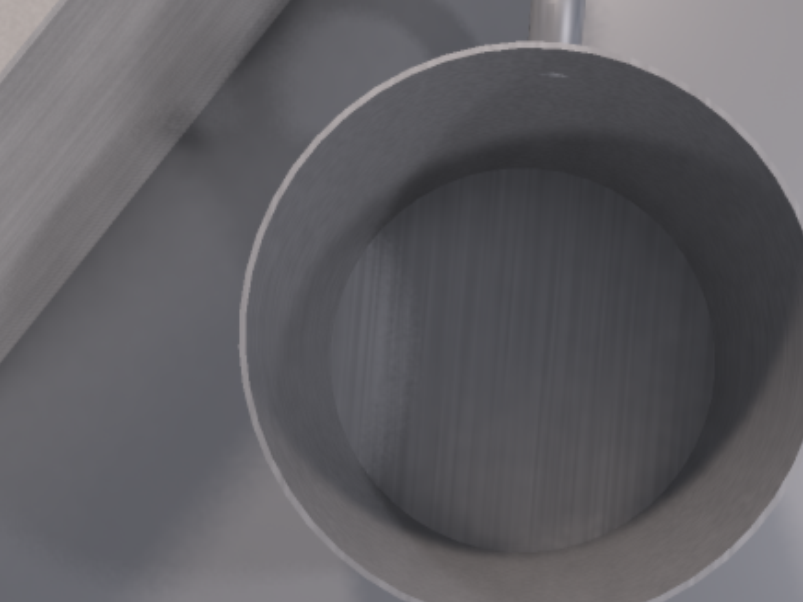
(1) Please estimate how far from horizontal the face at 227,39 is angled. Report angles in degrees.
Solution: 90
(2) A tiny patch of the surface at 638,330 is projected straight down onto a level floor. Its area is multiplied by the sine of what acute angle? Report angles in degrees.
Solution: 90
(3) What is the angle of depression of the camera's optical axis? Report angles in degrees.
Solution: 83
